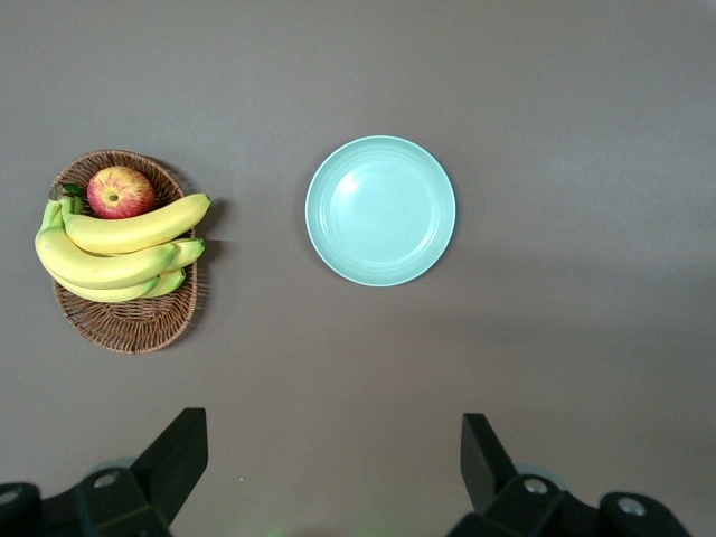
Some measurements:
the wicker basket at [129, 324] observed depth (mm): 629
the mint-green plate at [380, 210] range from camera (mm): 592
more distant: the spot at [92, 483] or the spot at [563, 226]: spot at [563, 226]
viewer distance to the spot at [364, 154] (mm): 575
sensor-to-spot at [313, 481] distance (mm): 678
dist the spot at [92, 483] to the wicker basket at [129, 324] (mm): 594
